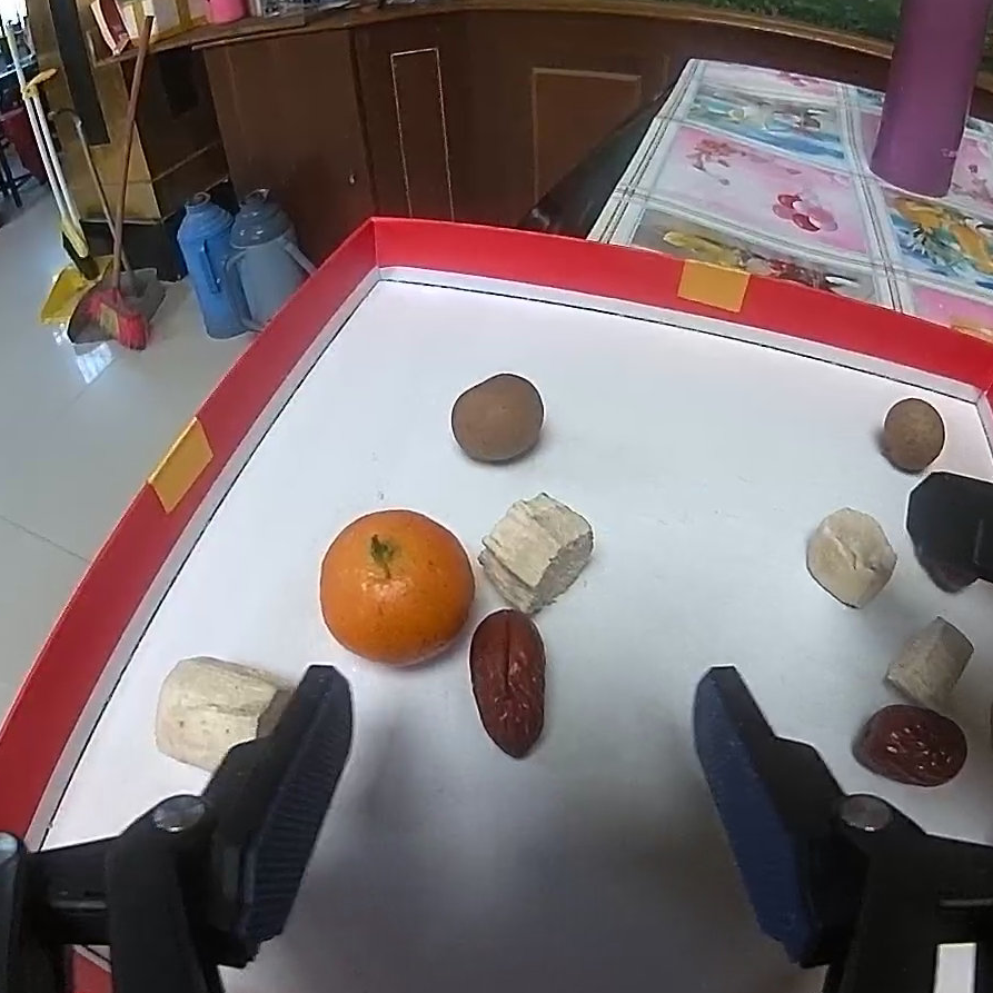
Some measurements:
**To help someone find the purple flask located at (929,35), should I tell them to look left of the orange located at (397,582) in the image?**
no

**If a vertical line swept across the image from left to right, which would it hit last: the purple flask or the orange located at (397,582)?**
the purple flask

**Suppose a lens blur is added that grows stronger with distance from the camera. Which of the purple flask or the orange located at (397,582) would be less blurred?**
the orange

